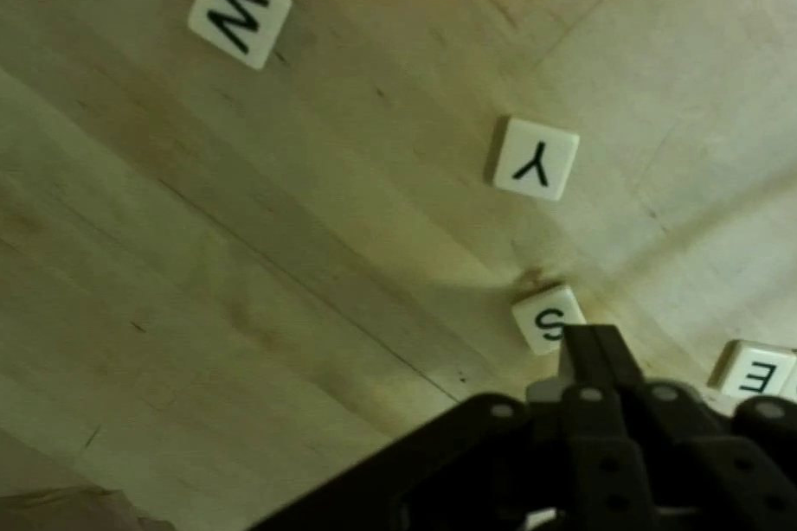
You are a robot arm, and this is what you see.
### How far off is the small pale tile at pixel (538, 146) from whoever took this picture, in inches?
6.4

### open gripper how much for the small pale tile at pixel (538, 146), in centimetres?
1.9

